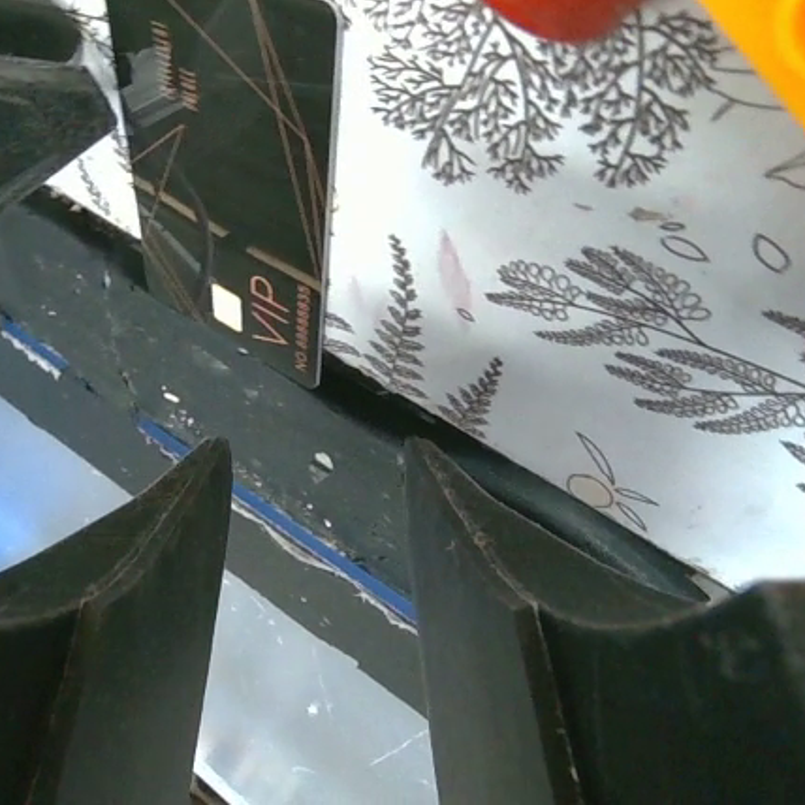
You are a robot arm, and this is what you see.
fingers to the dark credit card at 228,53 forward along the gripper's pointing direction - 0.042 m
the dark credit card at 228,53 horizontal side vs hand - left
